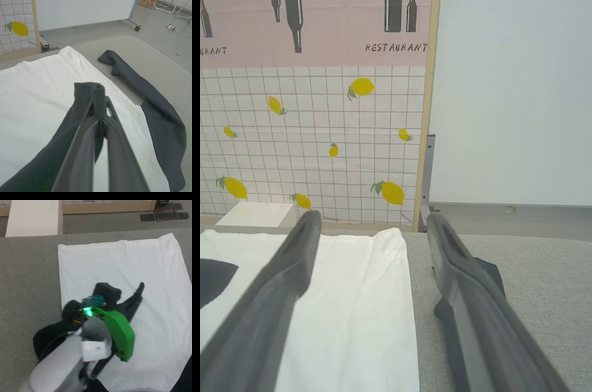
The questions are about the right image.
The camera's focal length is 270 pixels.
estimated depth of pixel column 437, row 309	316 mm
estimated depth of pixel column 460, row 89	973 mm
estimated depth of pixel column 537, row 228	1191 mm
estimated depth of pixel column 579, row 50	925 mm
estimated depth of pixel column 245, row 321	57 mm
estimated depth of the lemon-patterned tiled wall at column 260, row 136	874 mm
